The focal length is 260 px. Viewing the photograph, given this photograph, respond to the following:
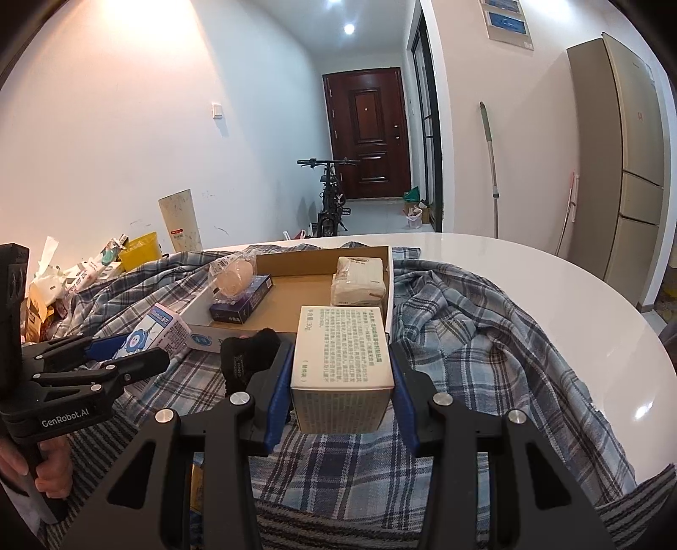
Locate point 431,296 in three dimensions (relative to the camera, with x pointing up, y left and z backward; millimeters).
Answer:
(-16, -105, -277)

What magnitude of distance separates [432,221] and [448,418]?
2881 millimetres

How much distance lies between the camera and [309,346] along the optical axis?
0.369ft

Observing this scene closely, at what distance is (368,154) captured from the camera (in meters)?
3.738

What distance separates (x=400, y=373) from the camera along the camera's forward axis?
9.4cm

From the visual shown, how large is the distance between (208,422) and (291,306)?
0.272m

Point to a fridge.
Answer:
(631, 161)

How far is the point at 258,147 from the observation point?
64.14 inches

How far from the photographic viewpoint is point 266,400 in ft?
0.258

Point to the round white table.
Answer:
[571, 305]

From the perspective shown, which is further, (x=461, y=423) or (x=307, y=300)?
(x=307, y=300)

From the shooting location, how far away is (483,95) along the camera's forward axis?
1007mm

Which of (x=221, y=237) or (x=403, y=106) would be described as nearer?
(x=221, y=237)

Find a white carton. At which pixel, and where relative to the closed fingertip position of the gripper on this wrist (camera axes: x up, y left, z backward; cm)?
(343, 351), offset (0.7, -0.2, 1.9)

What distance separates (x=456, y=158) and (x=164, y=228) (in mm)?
1510

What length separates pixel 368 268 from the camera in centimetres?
28.8

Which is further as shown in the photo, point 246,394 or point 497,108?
point 497,108

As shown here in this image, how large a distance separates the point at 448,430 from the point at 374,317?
0.073 meters

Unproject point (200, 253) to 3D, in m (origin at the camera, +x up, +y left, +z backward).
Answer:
(0.056, 0.264, -0.451)

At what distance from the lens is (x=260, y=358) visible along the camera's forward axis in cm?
19.9
